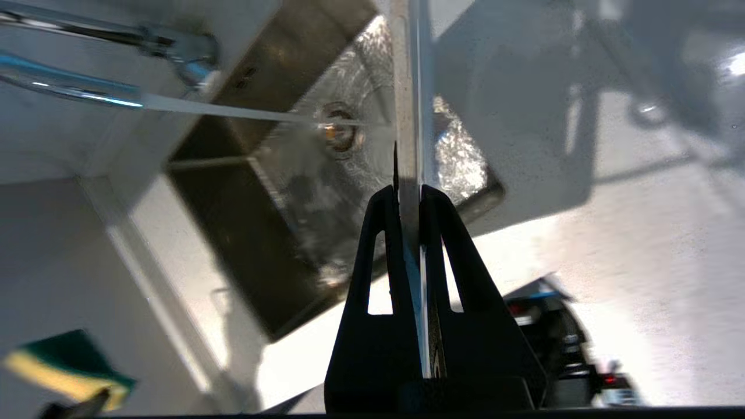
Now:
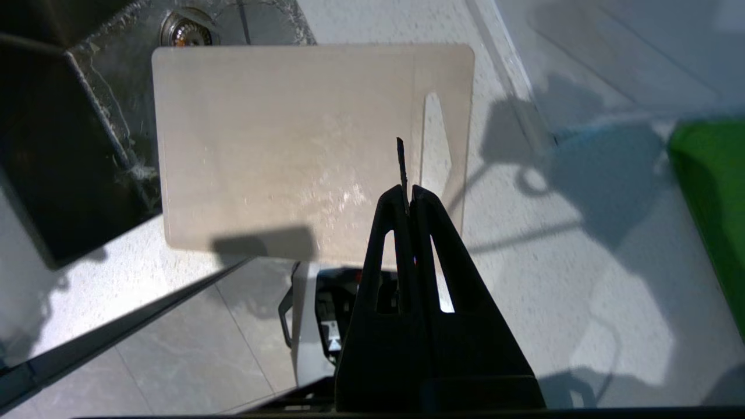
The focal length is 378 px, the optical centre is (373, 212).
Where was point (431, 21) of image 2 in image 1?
[590, 101]
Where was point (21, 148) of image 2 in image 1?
[238, 250]
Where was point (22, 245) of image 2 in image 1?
[249, 327]
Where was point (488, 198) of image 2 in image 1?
[691, 271]
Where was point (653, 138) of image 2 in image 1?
out of view
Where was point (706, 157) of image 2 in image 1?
out of view
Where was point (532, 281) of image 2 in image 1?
out of view
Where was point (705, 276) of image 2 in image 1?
out of view
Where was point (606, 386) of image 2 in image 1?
out of view
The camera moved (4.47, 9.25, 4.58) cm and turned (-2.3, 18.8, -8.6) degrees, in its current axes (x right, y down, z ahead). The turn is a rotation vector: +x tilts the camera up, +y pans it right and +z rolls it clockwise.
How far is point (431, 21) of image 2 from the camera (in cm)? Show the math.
In image 1: (590, 101)
Lens distortion: small
Without the rotation = (590, 101) rotated by (2.3, -18.8, 8.6) degrees = (462, 120)
Parallax in y = 120 − 21 = 99 px
Pixels from centre = 120 − 212 = -92 px
Depth = (focal length × move down − pixels from centre × move ahead) ÷ parallax = (378 × 9.25 − (-92) × 4.58) ÷ 99 = (3496.5 − (-421.36)) ÷ 99 = 3917.86 ÷ 99 = 39.6 cm
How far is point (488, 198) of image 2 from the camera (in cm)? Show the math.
In image 1: (691, 271)
Lens distortion: small
Without the rotation = (691, 271) rotated by (2.3, -18.8, 8.6) degrees = (511, 277)
Parallax in y = 277 − 198 = 79 px
Pixels from centre = 277 − 212 = 65 px
Depth = (focal length × move down − pixels from centre × move ahead) ÷ parallax = (378 × 9.25 − 65 × 4.58) ÷ 79 = (3496.5 − 297.7) ÷ 79 = 3198.8 ÷ 79 = 40.5 cm
